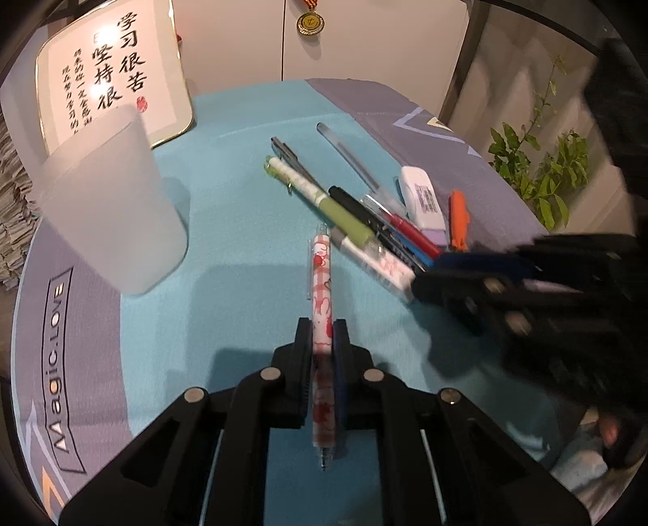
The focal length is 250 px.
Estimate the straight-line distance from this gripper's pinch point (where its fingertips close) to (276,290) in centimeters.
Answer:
3.5

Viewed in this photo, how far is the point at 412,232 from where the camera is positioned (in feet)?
0.500

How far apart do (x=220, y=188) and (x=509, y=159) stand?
1.786ft

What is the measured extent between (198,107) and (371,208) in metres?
0.309

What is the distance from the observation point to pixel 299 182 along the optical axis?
172mm

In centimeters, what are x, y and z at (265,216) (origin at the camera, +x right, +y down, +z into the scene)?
(-4.2, -3.3, 16.8)

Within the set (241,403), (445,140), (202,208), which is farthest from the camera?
(445,140)

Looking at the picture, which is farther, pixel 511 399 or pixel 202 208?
pixel 202 208

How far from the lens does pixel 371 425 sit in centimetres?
6.6

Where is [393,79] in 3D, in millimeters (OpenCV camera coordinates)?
(196, -531, 547)

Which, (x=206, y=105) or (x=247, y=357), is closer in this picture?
(x=247, y=357)

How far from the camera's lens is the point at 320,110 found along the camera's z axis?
273 millimetres

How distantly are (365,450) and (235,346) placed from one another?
0.085m

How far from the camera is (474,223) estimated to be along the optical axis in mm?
187

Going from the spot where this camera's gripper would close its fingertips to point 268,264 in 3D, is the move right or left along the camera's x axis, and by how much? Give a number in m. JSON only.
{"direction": "left", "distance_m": 0.034}

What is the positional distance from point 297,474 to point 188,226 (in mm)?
170

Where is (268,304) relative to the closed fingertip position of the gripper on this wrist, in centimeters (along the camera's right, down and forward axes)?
(-3.1, -1.3, 0.3)

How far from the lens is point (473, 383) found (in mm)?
114

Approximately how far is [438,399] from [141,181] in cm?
15.0

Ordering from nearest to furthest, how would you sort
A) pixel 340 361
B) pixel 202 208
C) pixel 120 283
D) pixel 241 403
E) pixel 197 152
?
pixel 241 403 → pixel 340 361 → pixel 120 283 → pixel 202 208 → pixel 197 152

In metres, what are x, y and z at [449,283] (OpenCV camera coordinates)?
(0.057, 0.009, 0.105)

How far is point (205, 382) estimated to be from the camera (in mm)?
106

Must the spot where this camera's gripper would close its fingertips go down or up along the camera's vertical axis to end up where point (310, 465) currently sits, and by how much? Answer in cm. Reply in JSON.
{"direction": "down", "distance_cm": 6.0}

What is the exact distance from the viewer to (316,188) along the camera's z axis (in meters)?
0.165

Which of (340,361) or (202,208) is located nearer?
(340,361)

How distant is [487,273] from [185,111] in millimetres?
321

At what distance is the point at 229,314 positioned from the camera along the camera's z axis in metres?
0.128
